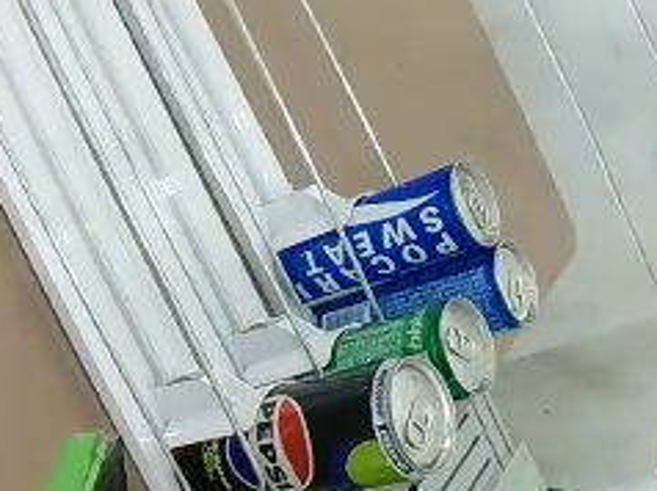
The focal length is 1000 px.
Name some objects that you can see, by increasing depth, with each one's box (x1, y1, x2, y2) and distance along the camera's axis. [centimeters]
1. green soda can: [328, 298, 497, 400], 47.8 cm
2. blue soda can: [312, 243, 541, 334], 53.8 cm
3. blue soda can: [279, 163, 500, 306], 53.9 cm

